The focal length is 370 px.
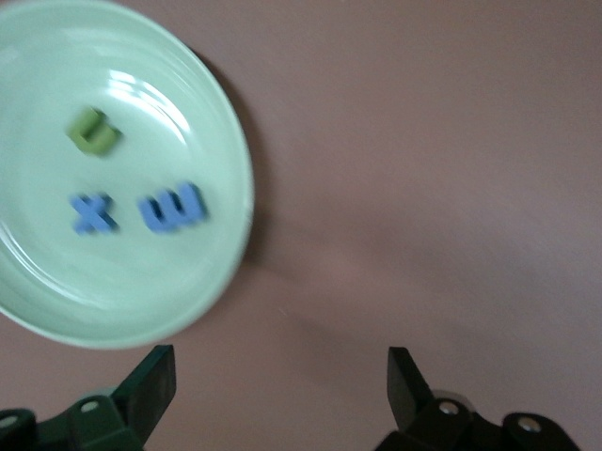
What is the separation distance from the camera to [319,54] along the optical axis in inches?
8.28

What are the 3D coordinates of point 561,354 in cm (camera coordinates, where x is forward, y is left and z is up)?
(23.4, -16.6, -8.1)

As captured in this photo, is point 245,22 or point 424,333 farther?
point 424,333

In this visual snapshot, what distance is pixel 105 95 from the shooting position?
0.219 metres

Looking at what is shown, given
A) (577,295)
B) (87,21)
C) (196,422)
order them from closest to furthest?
1. (87,21)
2. (577,295)
3. (196,422)

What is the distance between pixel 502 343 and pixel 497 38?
18.5 centimetres

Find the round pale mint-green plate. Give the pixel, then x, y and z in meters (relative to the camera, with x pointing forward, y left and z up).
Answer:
(56, 301), at (0.237, 0.162, -0.047)

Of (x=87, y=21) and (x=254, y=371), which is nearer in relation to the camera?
(x=87, y=21)

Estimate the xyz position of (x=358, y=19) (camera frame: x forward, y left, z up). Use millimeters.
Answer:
(206, -31, 120)

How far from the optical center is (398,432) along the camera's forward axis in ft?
0.288

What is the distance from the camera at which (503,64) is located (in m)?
0.205

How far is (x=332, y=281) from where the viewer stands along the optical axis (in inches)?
9.24

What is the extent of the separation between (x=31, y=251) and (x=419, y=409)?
0.839ft

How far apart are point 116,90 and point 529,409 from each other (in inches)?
13.17

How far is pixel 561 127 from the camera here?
209 millimetres

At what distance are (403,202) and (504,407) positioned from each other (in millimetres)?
157

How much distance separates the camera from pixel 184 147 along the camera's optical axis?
0.221 meters

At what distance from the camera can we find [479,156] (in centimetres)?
21.5
